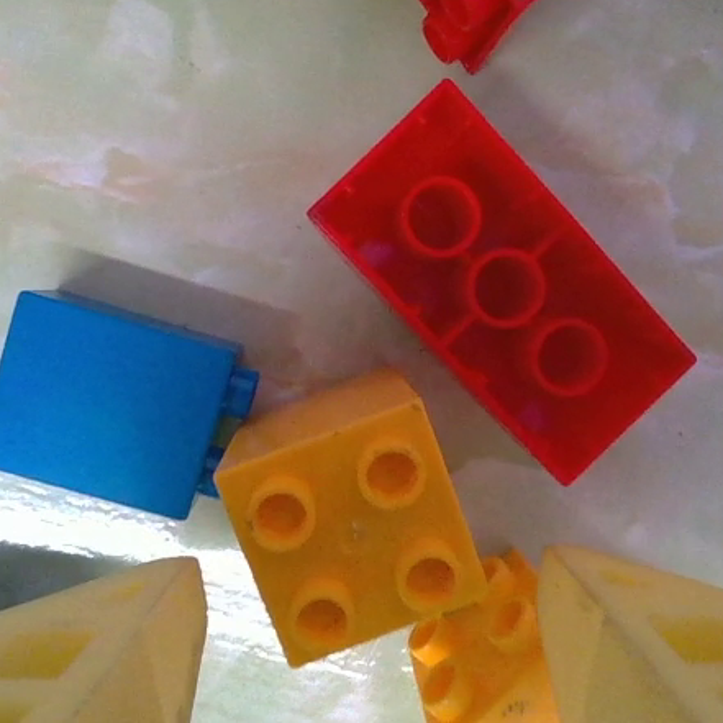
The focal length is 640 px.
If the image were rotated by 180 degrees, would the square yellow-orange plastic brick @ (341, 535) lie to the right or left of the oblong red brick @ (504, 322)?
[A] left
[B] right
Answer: [B] right
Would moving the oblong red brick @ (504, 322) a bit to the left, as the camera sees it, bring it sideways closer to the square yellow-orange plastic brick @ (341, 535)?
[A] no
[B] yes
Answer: [B] yes
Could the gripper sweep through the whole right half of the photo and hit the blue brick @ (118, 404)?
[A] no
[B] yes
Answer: [A] no
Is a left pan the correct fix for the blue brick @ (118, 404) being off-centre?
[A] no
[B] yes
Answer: [B] yes
